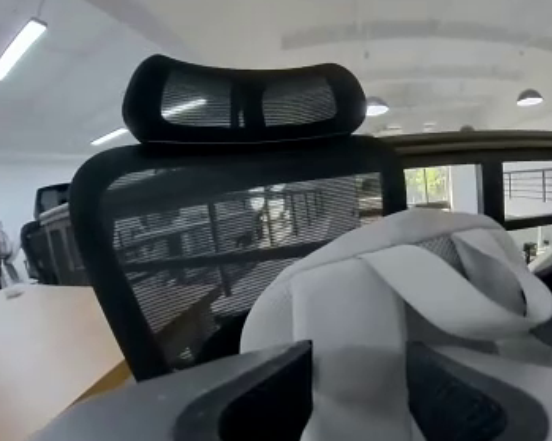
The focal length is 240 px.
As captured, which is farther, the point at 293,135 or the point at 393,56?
the point at 393,56

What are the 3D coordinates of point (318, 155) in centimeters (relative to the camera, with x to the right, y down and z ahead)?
(6.6, -10.7, 38.4)

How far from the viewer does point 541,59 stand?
7.798 feet

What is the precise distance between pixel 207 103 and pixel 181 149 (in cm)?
8.6

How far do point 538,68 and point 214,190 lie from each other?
692.8 cm

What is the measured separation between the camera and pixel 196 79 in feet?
1.172

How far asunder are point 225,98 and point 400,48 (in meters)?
4.956

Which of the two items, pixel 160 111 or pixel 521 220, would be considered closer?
pixel 160 111

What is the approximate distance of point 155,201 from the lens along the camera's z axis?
0.326m

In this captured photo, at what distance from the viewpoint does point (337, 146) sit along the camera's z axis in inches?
15.31

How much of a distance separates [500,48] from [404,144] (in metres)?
5.507

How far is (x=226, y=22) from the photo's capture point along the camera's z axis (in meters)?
2.370

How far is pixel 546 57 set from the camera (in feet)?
7.432

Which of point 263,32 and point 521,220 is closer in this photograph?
point 521,220

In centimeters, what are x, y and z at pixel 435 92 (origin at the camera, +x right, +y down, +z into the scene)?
(377.0, -337.1, 468.6)

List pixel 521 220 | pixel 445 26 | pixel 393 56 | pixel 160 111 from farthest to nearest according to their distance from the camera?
1. pixel 393 56
2. pixel 445 26
3. pixel 521 220
4. pixel 160 111

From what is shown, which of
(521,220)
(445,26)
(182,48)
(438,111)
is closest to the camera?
(521,220)

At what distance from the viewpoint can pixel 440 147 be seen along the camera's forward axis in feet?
1.288

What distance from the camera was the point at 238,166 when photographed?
35.6cm

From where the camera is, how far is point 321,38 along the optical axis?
362.3 cm

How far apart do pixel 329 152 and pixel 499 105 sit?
691.7 centimetres

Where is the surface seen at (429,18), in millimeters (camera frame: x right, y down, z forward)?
(2165, -3394, 2651)

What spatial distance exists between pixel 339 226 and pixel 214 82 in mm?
315
